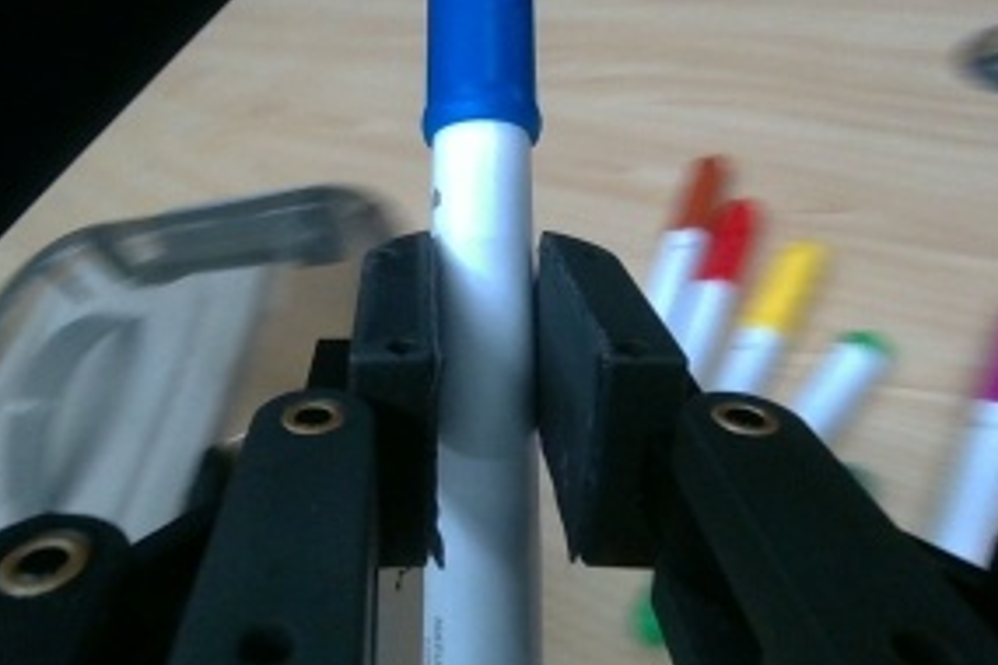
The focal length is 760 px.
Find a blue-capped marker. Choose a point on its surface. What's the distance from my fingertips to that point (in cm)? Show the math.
Where the fingertips would meet: pixel (468, 309), depth ≈ 11.2 cm
Blue-capped marker: pixel (477, 110), depth ≈ 9.9 cm
Ahead = object depth - fingertip depth = 9.9 - 11.2 = -1.3 cm
Right of the fingertips ≈ 0.0 cm
Down from the fingertips ≈ -2.7 cm
Distance = √(ahead² + right² + down²) = √((-1.3)² + 0.0² + (-2.7)²) = 3.0 cm
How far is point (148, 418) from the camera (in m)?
0.388
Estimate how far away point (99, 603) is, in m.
0.054
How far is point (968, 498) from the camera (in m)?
0.229
